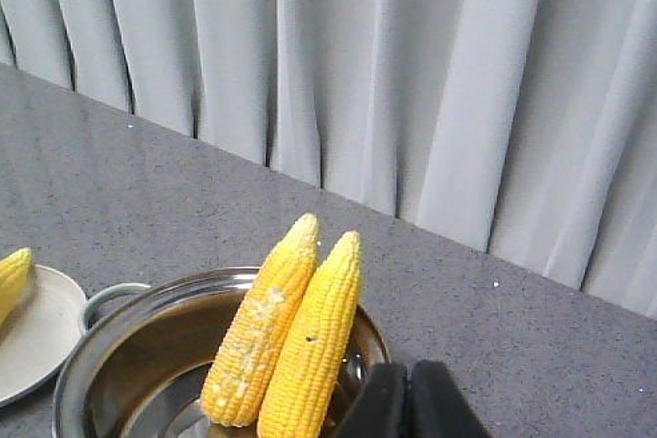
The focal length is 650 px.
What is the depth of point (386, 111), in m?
0.777
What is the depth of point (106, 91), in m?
1.015
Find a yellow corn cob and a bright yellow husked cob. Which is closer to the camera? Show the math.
Yellow corn cob: at (243, 366), depth ≈ 51.9 cm
Bright yellow husked cob: at (6, 277), depth ≈ 66.2 cm
Comparison: 51.9 < 66.2
Closer to the camera: yellow corn cob
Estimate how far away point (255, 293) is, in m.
0.529
